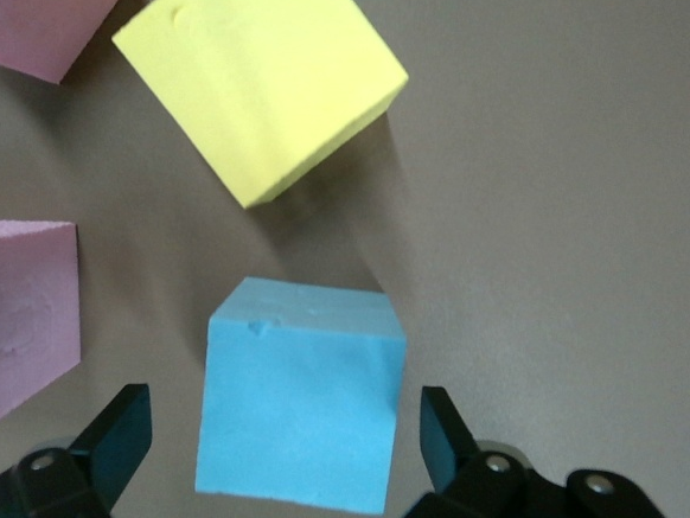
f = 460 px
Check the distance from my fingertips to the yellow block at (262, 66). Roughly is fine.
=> approx. 12 cm
